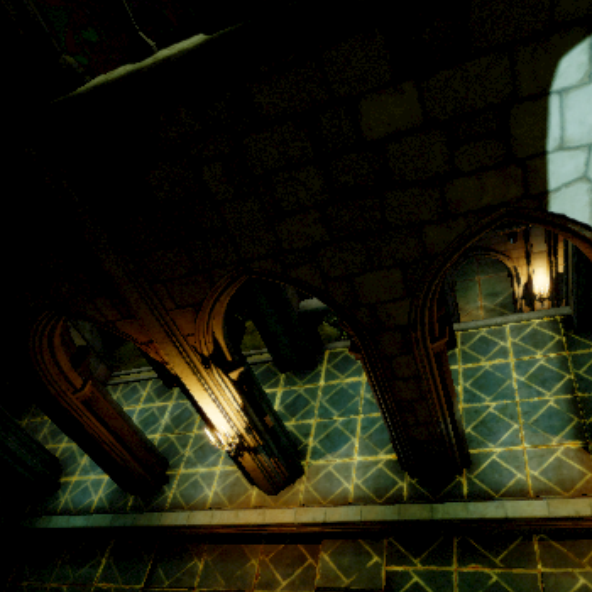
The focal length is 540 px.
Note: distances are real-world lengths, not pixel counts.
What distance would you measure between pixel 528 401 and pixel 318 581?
473cm

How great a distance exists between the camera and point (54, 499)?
37.7 feet

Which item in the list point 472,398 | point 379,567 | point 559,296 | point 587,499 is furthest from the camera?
point 559,296

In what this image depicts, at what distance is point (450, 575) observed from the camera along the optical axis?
760 cm

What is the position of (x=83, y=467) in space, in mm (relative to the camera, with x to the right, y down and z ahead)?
(-4951, 4030, 12012)

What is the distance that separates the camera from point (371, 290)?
649 centimetres

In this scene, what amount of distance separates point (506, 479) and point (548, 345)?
304cm

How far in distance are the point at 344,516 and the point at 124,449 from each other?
14.4 ft

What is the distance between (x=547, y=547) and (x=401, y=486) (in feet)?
7.71

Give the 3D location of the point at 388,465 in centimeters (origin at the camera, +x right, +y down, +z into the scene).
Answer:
(162, 305, 925)

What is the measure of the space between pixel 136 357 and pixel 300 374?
20.1ft

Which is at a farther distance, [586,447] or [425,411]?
[586,447]

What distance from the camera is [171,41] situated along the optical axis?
224 inches

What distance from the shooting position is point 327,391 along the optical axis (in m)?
11.2

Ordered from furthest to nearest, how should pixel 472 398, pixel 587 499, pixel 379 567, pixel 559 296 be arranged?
pixel 559 296 → pixel 472 398 → pixel 379 567 → pixel 587 499

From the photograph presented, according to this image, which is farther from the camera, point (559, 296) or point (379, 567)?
point (559, 296)

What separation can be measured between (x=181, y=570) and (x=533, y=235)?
15.6 metres

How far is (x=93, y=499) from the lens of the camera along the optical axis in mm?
11074

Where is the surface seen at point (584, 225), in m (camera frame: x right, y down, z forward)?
(2.84, -0.64, 5.57)

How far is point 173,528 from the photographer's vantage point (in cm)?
965

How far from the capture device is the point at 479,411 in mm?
9501

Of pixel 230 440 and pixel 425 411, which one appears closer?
pixel 425 411

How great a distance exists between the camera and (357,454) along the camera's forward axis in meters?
9.67
